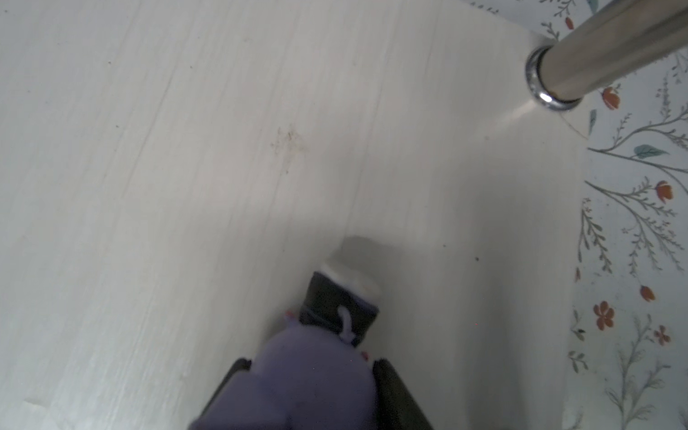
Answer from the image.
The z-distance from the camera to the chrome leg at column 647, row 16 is 11.1 cm.
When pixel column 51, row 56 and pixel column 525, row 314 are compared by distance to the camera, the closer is pixel column 51, row 56.
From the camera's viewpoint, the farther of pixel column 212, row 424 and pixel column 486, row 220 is pixel column 486, row 220.
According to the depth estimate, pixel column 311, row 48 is 12.2 cm from the camera.
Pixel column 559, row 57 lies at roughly 13.9 cm from the camera.
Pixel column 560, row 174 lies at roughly 14.6 cm from the camera.
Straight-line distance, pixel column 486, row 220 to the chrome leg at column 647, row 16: 8.0 cm.
